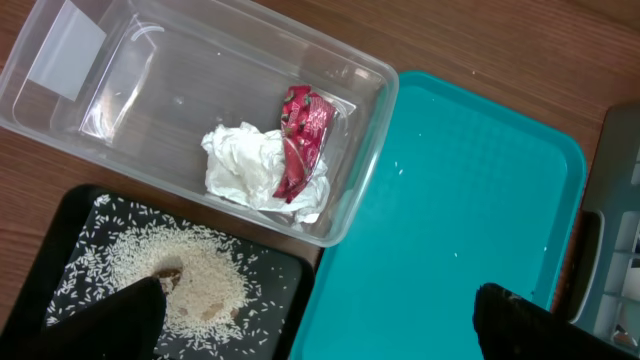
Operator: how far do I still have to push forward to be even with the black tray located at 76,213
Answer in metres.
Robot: Looks like 0.229 metres.
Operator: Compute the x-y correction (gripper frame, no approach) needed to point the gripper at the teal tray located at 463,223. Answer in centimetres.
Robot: The sideways and vertical offset from the gripper's axis to the teal tray located at 463,223 is 18.4 centimetres to the right and 16.2 centimetres down.
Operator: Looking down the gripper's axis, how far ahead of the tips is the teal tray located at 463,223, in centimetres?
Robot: Roughly 28.2 centimetres ahead of the tips.
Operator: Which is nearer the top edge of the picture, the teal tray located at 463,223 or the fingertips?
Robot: The teal tray located at 463,223 is closer to the top edge than the fingertips.
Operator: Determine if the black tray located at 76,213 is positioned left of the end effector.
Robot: yes
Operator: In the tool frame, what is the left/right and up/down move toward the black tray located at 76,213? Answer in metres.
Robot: You'd move 0.267 metres to the left and 0.115 metres down.
